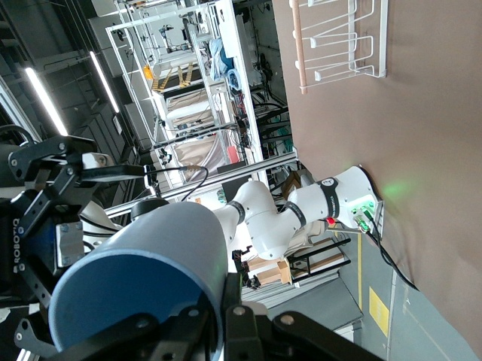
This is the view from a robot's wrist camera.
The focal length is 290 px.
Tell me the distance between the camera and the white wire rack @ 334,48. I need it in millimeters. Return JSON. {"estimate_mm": 843}
